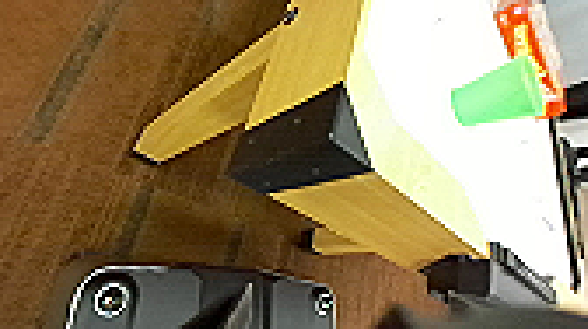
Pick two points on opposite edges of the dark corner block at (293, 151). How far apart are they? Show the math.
Physical size ~ 6.3 cm
Edge pixels: (281, 117), (304, 183)
Apparent size = sqrt((304 - 281)**2 + (183 - 117)**2) = 70 px
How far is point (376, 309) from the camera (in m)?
1.405
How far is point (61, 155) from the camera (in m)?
0.789
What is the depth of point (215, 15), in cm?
116.9
